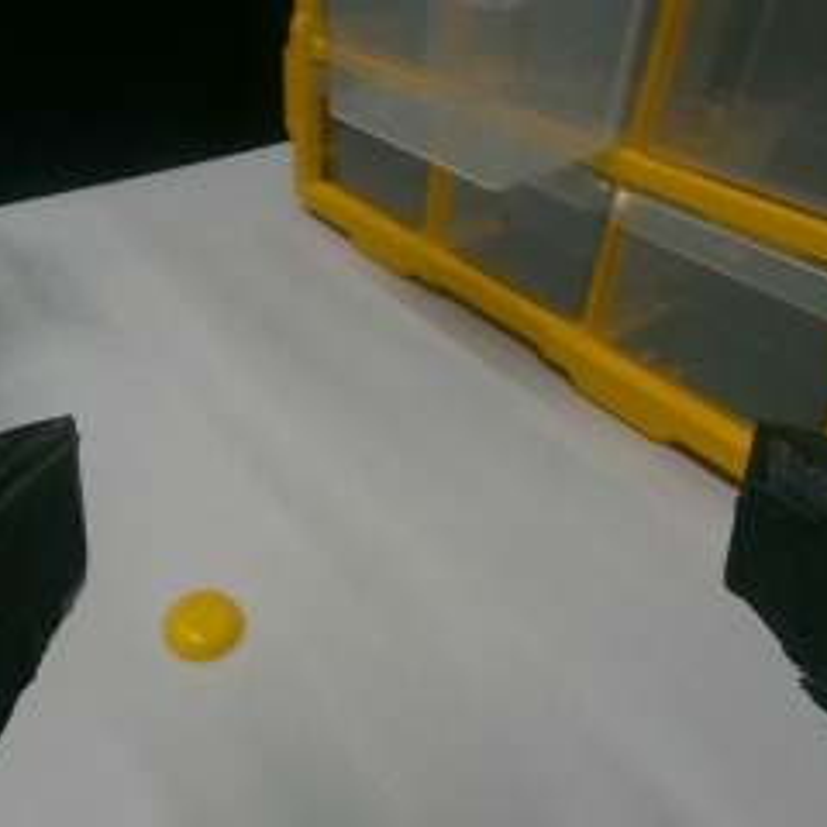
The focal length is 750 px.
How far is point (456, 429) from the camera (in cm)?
36.4
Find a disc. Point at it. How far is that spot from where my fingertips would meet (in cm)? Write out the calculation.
Where the fingertips would meet: at (388, 456), depth ~ 11.2 cm
Disc: at (205, 621), depth ~ 27.4 cm
Forward = object depth - fingertip depth = 27.4 - 11.2 = 16.2 cm
Right of the fingertips ~ -5.4 cm
Down from the fingertips ~ 7.0 cm
Straight-line distance = sqrt(forward**2 + right**2 + down**2) = sqrt(16.2**2 + (-5.4)**2 + 7.0**2) = 18.5 cm
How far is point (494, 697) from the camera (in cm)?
25.4
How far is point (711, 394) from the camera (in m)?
0.334
